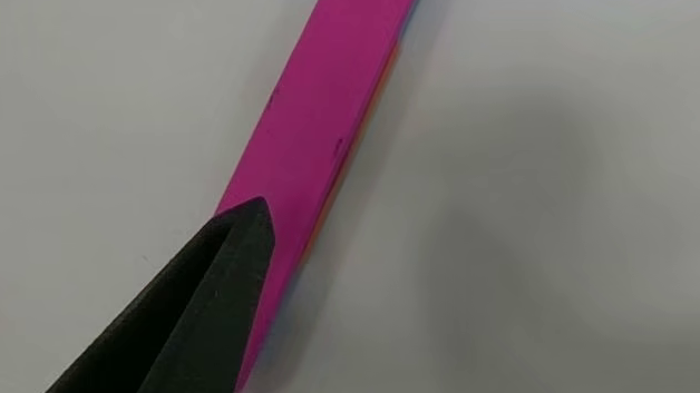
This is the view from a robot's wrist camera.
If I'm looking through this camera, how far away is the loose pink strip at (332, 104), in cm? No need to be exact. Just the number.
17
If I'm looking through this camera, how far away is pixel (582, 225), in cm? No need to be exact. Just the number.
17
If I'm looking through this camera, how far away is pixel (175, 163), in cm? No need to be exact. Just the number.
18
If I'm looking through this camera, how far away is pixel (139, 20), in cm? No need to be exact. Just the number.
20
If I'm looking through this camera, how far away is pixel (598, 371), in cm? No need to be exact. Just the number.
16
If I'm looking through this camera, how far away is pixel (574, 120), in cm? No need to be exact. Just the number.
18
